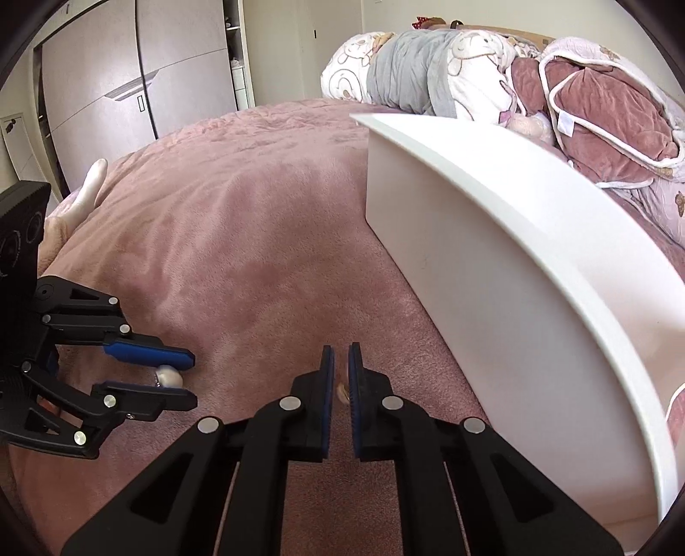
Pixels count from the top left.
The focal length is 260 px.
Question: I need the actual distance from the spot at pixel (542, 337) to the spot at pixel (310, 389), not the on-screen one. Round it.
Answer: 0.09 meters

Question: I need the actual distance from the spot at pixel (287, 239) to the spot at pixel (267, 456), not the on-screen one. Round it.
Answer: 0.17 meters

Question: I need the actual distance from the spot at pixel (443, 248) to the spot at pixel (352, 355), not the on-screen one. Round it.
Answer: 0.07 meters

Question: What is the distance between the camera and the spot at pixel (267, 456)? Round it.
Answer: 0.06 meters

Question: Find the distance between the spot at pixel (352, 355) and the camera. Round it.
Answer: 0.11 meters

Question: Please tell me the depth of the spot at pixel (542, 337) as seen from the camera. Round it.
Answer: 0.07 meters

